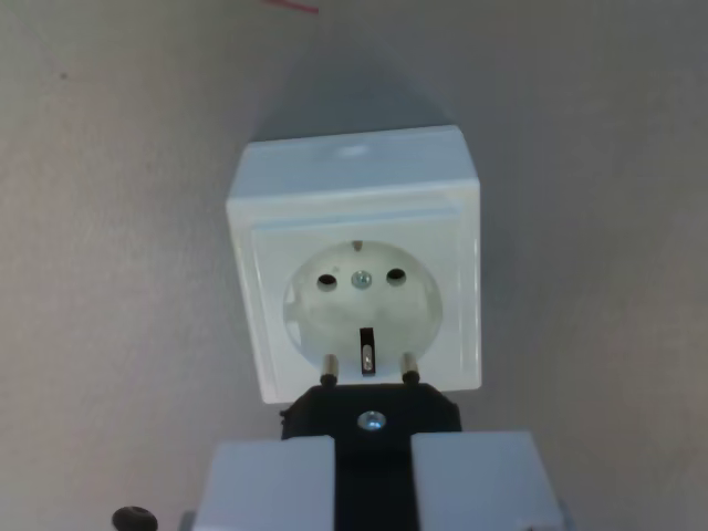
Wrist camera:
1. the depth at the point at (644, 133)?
Around 19.9 cm.
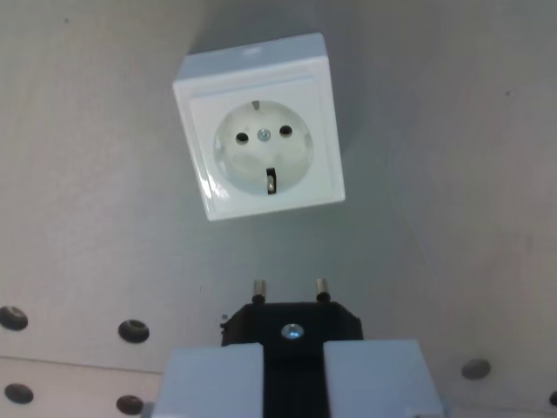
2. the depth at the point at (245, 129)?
Around 22.3 cm.
